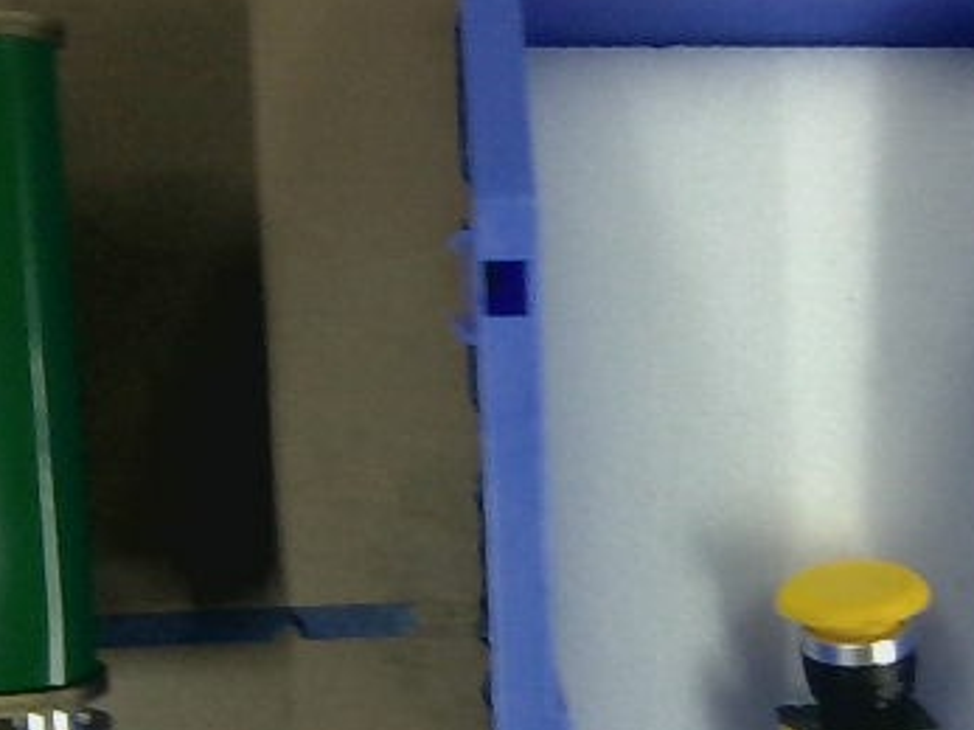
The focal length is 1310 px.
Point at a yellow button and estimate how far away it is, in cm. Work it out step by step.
Location: (863, 599)
Edge pixels: (778, 602), (930, 602)
Size in pixels = 930 - 778 = 152 px
Real size ~ 3.8 cm
Depth = focal length * real size / size in pixels = 1310 * 3.8 / 152 = 32.8 cm
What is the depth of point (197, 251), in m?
0.37
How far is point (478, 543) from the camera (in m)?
0.38
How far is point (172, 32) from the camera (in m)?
0.36
